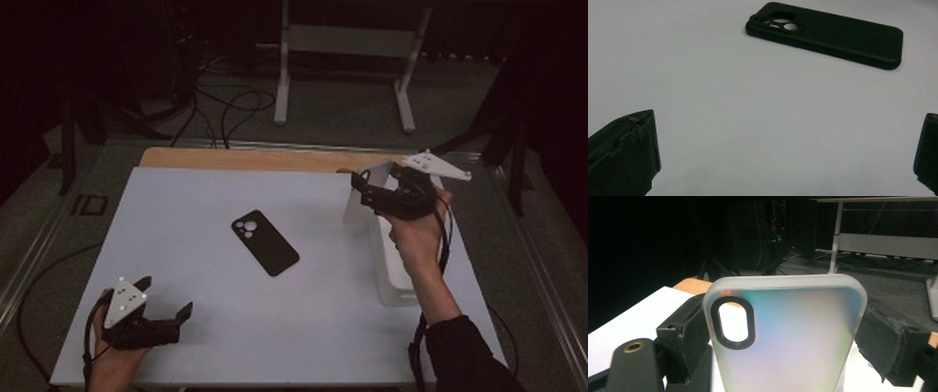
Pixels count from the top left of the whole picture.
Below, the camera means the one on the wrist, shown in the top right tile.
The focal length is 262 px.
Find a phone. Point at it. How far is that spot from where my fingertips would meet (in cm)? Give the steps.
Where the fingertips would meet: at (784, 129), depth ≈ 11.4 cm
Phone: at (826, 33), depth ≈ 27.8 cm
Ahead = object depth - fingertip depth = 27.8 - 11.4 = 16.4 cm
Right of the fingertips ≈ 5.9 cm
Down from the fingertips ≈ -9.2 cm
Distance = √(ahead² + right² + down²) = √(16.4² + 5.9² + (-9.2)²) = 19.7 cm
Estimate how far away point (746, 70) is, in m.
0.244
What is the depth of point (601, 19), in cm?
30.5
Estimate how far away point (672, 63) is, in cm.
24.9
